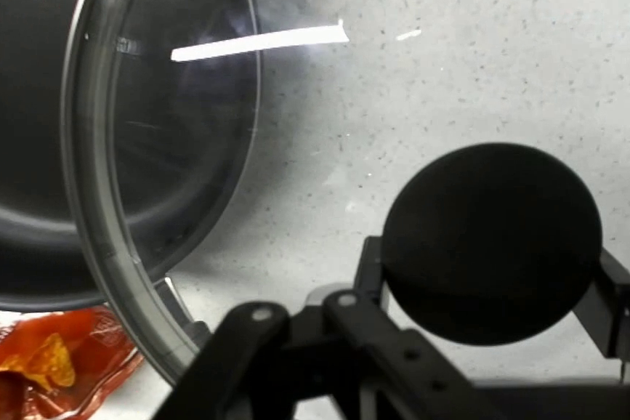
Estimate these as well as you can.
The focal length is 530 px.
1. Tapping the round black knob on its right edge sends it which way, toward the centre or away from the centre of the image?
toward the centre
2. Where, right or left, would the round black knob be in a left-right mirrored copy of the picture?
left
